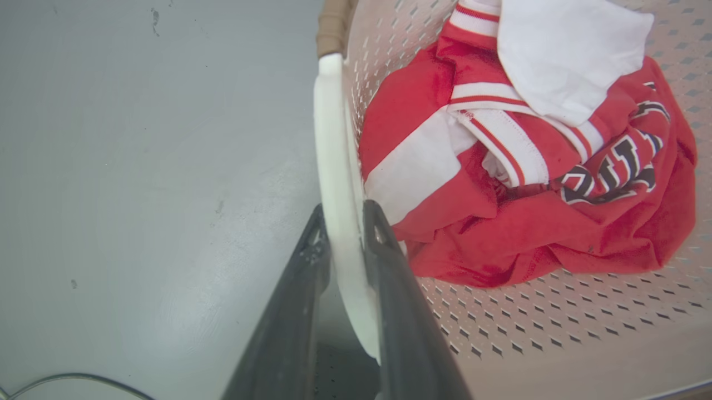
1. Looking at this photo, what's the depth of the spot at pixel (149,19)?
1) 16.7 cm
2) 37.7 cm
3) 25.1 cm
2
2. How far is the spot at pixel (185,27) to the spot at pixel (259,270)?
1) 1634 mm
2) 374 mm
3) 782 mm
2
